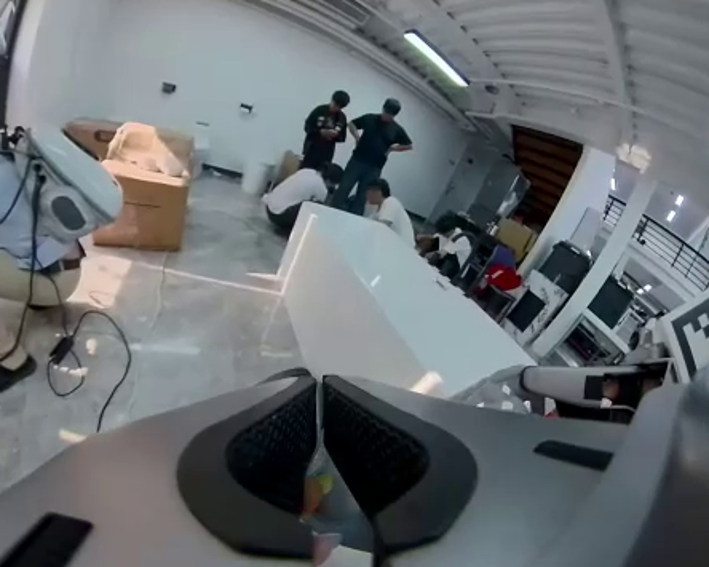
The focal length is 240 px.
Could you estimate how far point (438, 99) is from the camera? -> 342.6 centimeters
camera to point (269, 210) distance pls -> 210.6 centimeters
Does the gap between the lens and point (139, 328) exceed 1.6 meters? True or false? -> false
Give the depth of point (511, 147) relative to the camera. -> 404.5 centimeters
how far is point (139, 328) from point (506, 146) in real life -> 605.5 centimeters
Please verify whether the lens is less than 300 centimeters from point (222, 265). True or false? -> true
